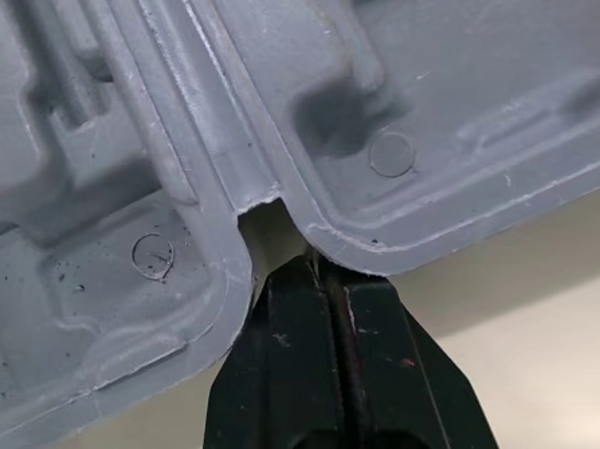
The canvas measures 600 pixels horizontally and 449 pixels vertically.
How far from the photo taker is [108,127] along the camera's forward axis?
0.314ft

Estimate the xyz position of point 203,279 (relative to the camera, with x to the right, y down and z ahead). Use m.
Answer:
(-0.017, 0.010, 0.094)

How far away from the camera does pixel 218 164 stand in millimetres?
85

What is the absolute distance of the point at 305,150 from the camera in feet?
0.279

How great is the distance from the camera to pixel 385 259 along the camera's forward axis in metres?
0.078

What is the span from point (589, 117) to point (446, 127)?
0.023 metres

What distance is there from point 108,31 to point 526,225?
81 mm

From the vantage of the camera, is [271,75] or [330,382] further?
[271,75]

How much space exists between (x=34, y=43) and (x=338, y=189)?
0.064 meters

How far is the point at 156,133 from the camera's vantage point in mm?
86

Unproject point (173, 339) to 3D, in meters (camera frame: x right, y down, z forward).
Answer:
(-0.020, 0.018, 0.082)

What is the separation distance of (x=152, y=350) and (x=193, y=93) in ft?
0.141

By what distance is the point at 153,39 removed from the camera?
0.089m

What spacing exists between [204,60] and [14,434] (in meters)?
0.072

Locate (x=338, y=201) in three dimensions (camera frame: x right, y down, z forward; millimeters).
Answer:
(6, -4, 88)

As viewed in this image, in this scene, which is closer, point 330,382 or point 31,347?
point 330,382

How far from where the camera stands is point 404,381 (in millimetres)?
62

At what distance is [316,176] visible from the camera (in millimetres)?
85

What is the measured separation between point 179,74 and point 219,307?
0.040 meters

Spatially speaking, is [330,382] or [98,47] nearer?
[330,382]

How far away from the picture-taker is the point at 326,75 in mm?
86
